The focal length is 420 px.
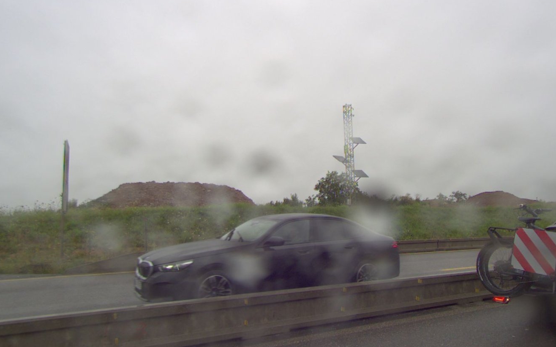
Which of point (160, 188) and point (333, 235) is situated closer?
point (333, 235)

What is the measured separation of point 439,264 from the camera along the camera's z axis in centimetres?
503

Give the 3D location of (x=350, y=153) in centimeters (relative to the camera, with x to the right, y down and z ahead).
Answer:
(716, -190, 4137)

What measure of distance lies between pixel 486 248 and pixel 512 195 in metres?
0.67

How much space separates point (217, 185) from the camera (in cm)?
3541

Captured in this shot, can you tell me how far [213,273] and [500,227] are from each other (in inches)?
171

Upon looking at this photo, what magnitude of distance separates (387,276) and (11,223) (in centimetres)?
1698

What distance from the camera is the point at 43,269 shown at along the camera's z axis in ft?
37.2

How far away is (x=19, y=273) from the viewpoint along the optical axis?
10240 mm

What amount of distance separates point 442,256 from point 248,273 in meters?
2.87

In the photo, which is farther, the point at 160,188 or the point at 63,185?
the point at 160,188

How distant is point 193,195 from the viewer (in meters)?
32.2

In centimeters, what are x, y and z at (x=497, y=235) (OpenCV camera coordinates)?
(261, 71, 491)

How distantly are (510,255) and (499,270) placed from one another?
0.67 feet

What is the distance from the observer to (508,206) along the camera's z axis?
192 inches

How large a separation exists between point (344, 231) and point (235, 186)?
102 ft

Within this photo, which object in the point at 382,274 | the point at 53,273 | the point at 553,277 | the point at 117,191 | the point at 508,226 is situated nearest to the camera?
the point at 553,277

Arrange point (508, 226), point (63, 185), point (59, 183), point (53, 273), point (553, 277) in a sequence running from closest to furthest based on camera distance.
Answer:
point (553, 277) < point (508, 226) < point (53, 273) < point (59, 183) < point (63, 185)

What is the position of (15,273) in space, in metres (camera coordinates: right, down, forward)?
(-6.57, 2.40, 10.29)

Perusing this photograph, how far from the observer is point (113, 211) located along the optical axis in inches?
793

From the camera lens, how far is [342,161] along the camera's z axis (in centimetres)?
4072

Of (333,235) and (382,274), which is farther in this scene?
(333,235)

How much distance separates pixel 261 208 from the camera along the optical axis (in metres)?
23.6
